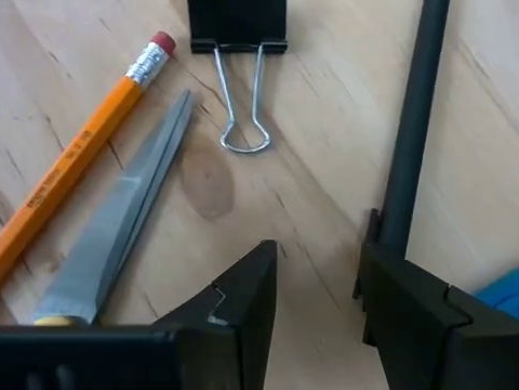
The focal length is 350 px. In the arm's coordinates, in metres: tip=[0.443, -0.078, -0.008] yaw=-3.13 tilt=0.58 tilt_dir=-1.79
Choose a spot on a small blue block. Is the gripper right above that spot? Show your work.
Small blue block: at (517, 300)
Going straight down, the gripper lands at: (325, 259)
Gap right in the image ≈ 0.065 m
Gap up in the image ≈ -0.013 m
Image right, in the arm's axes = (cos(yaw), sin(yaw)) = (cos(-3.13), sin(-3.13)) = (-1.000, -0.012)
Image up, in the arm's axes = (-sin(yaw), cos(yaw)) = (0.012, -1.000)
Move = gap right × image right + gap up × image up = 0.065 × (-1.000, -0.012) + (-0.013) × (0.012, -1.000) = (-0.065, 0.012) m
Goal = tip + move = (0.443, -0.078) + (-0.065, 0.012) = (0.378, -0.066) m
Distance to move = √((-0.065)² + 0.012²) = 0.066 m
Lined up (within 0.02 m)? 0.066 ≥ 0.02, so no
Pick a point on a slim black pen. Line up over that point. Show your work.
Slim black pen: at (412, 129)
Going straight down, the gripper lands at: (325, 259)
Gap right in the image ≈ 0.029 m
Gap up in the image ≈ 0.043 m
Image right, in the arm's axes = (cos(yaw), sin(yaw)) = (cos(-3.13), sin(-3.13)) = (-1.000, -0.012)
Image up, in the arm's axes = (-sin(yaw), cos(yaw)) = (0.012, -1.000)
Move = gap right × image right + gap up × image up = 0.029 × (-1.000, -0.012) + 0.043 × (0.012, -1.000) = (-0.028, -0.043) m
Goal = tip + move = (0.443, -0.078) + (-0.028, -0.043) = (0.415, -0.121) m
Distance to move = √((-0.028)² + (-0.043)²) = 0.051 m
Already lined up (within 0.02 m)? 0.051 ≥ 0.02, so no
